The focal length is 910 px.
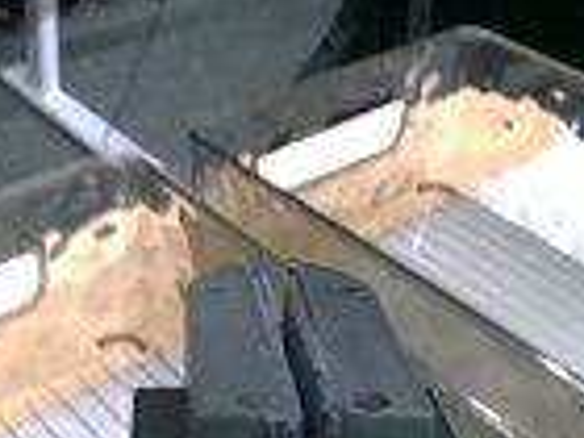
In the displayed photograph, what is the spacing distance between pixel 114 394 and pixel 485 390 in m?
0.12

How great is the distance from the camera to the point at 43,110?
1.82m

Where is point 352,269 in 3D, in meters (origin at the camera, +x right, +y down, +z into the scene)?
(0.016, 0.014, 0.259)

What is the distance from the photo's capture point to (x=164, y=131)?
1.91 metres

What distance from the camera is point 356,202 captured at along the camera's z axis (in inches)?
15.46

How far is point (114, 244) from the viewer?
29.4cm

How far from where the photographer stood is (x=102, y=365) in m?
0.31

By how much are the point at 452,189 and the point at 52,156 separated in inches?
54.28

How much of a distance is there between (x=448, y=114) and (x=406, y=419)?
1.110 ft

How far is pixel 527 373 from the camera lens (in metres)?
0.23

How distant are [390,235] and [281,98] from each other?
0.09 metres

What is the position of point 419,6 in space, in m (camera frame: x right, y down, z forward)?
(0.178, -0.303, 1.353)

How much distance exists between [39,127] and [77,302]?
5.086 ft

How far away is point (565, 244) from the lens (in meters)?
0.39

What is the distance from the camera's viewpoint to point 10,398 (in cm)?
28.6

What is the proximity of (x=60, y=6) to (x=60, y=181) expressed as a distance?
2194 millimetres

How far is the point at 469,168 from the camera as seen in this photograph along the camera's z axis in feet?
1.36

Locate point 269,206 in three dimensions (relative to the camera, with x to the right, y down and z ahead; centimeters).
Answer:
(-0.8, -0.3, 27.6)
